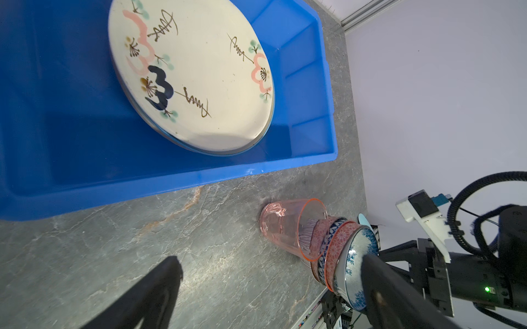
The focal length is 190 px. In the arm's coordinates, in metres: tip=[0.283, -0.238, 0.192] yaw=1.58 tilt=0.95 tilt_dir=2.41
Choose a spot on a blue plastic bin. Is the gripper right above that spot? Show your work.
Blue plastic bin: pixel (83, 155)
Where the gripper would land: (162, 229)
Gap right in the image ≈ -0.076 m
Gap up in the image ≈ 0.072 m
Image right, in the arm's axes = (cos(yaw), sin(yaw)) = (cos(1.58), sin(1.58)) = (-0.009, 1.000)
Image up, in the arm's axes = (-sin(yaw), cos(yaw)) = (-1.000, -0.009)
Move = gap right × image right + gap up × image up = -0.076 × (-0.009, 1.000) + 0.072 × (-1.000, -0.009) = (-0.071, -0.077) m
Goal = tip + move = (0.283, -0.238) + (-0.071, -0.077) = (0.212, -0.315) m
Distance to move = √((-0.071)² + (-0.077)²) = 0.105 m
Lined up (within 0.02 m)? 0.105 ≥ 0.02, so no
